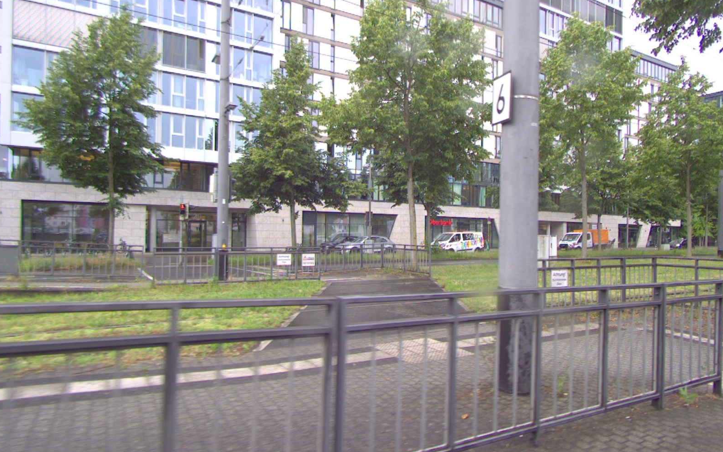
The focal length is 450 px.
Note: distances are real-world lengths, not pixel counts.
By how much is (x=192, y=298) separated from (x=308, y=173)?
20.7 meters

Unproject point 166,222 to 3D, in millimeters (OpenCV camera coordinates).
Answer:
(-17897, -328, 41469)

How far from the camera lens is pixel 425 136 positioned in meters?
17.3

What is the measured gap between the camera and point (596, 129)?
2188 cm

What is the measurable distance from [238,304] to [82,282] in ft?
16.9

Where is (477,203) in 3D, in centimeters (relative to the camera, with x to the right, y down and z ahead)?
(1340, -245, 5208)

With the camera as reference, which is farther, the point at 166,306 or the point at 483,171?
the point at 483,171

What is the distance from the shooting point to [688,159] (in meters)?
26.6

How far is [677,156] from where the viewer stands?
25999mm

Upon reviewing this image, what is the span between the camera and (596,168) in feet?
137

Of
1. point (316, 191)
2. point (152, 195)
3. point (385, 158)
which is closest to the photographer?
point (316, 191)

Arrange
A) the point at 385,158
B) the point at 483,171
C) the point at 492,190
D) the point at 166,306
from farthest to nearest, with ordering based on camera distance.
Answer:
the point at 483,171 → the point at 492,190 → the point at 385,158 → the point at 166,306

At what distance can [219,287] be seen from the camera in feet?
34.1

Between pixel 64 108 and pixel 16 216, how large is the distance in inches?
605

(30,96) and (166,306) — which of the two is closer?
(166,306)

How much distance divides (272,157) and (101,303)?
671 inches

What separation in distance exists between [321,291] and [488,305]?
11.9ft

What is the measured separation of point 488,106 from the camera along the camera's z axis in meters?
3.99

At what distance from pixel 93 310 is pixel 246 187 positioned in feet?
69.5

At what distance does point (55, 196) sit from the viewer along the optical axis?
32297 millimetres

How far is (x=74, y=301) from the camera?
8350 mm

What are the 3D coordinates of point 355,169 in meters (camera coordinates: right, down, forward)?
(-0.61, -5.36, 44.53)

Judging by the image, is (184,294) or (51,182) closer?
(184,294)
